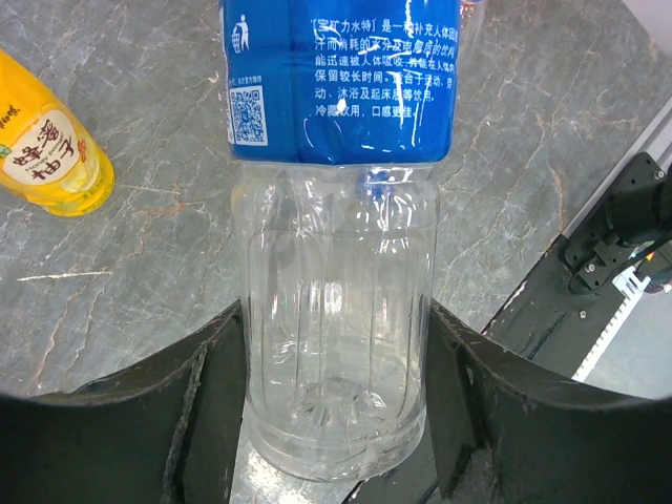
In terms of distance from the camera, does the spot at pixel <38, 381> exceed the yellow juice bottle located at <47, 147>?
yep

For this image, determine the depth of the spot at pixel <170, 59>. (Unit: cm)
about 38.4 centimeters

At what distance from the camera does the blue label located at <341, 89> appear, in cm?
about 9.1 centimeters

